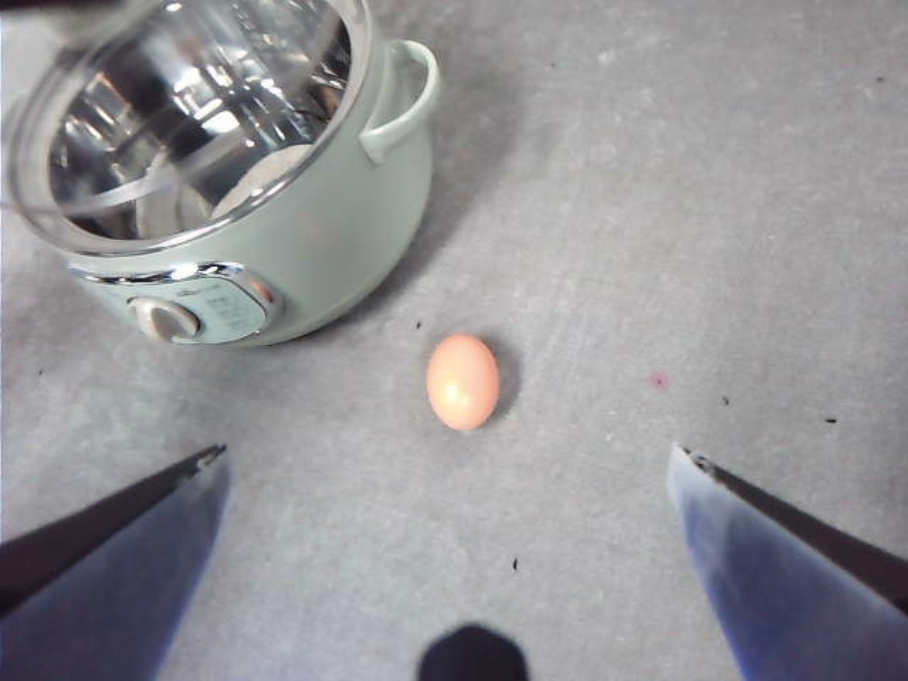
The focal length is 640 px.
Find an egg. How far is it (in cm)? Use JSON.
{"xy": [464, 380], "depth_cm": 36.7}
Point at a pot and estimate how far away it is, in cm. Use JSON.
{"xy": [285, 241], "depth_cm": 35.1}
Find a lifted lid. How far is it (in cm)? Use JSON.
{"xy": [186, 100], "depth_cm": 45.4}
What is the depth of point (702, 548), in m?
0.120
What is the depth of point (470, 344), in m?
0.379
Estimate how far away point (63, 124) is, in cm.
41.0
